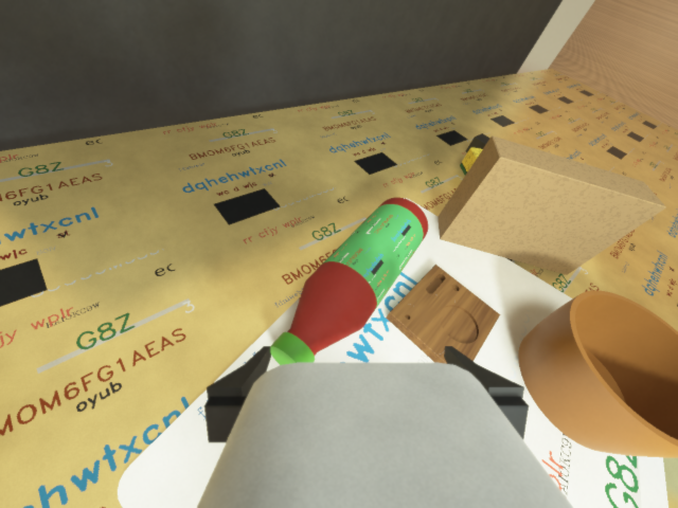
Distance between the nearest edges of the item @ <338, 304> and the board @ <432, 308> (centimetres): 1.6
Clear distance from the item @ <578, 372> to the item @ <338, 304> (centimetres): 12.6
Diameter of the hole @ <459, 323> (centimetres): 3.8
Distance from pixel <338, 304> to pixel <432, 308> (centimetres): 11.2
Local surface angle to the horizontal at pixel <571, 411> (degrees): 84
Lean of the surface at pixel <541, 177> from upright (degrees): 1
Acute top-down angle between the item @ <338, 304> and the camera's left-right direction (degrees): 56
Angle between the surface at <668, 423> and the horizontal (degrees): 84
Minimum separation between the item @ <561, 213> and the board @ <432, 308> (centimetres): 5.2
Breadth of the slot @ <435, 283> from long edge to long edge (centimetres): 0.8
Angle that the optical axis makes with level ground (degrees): 50
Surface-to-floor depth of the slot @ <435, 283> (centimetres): 0.7
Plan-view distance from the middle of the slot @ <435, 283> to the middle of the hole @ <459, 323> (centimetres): 4.4
